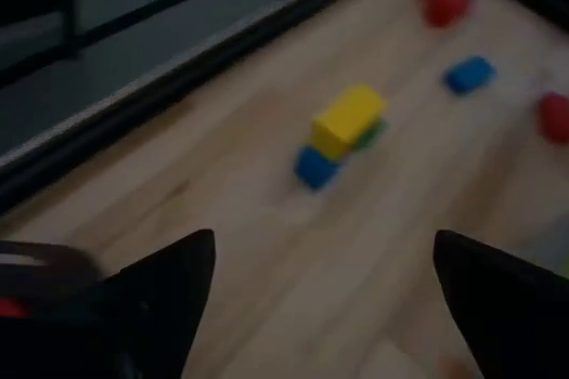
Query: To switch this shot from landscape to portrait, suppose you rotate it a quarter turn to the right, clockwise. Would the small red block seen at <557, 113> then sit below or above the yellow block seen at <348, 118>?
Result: below
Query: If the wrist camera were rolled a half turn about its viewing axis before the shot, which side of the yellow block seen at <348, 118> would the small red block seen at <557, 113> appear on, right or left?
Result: left
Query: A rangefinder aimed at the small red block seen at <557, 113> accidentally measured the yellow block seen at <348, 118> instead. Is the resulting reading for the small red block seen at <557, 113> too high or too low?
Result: too low
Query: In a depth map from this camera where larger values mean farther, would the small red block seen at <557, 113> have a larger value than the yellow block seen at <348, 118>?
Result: yes
